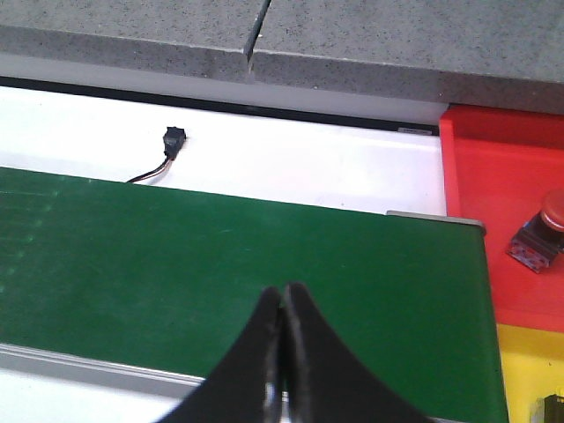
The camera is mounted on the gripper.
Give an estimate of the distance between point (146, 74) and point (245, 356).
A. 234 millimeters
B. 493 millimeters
B
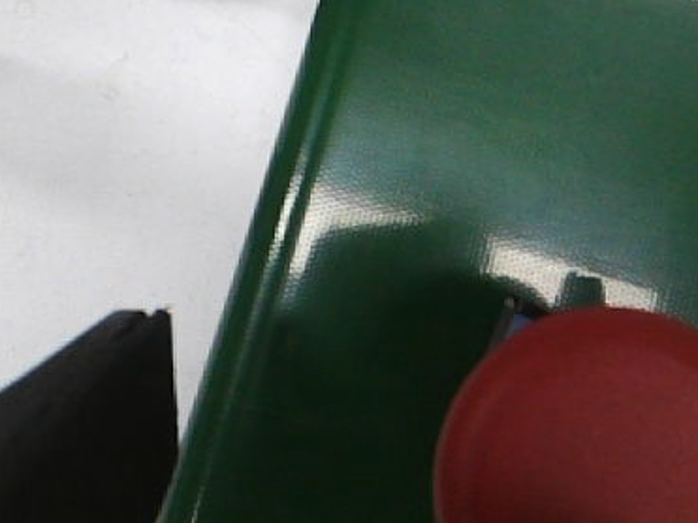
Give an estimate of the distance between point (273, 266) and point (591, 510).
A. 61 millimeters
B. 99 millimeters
B
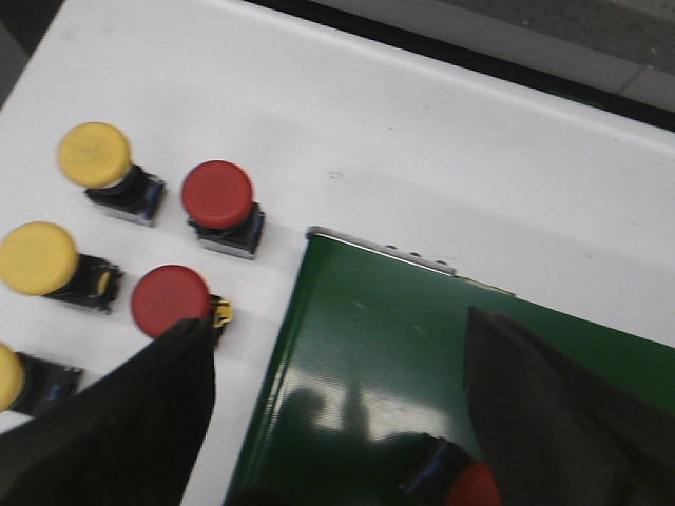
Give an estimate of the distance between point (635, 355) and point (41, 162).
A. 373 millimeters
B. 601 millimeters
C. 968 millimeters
A
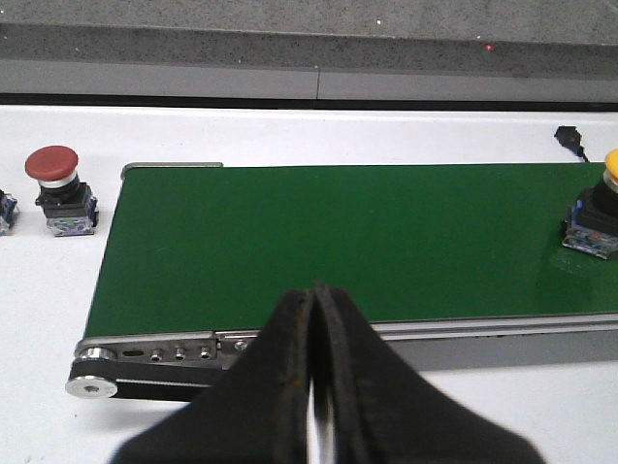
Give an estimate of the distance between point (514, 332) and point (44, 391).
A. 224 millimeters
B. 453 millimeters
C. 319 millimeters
C
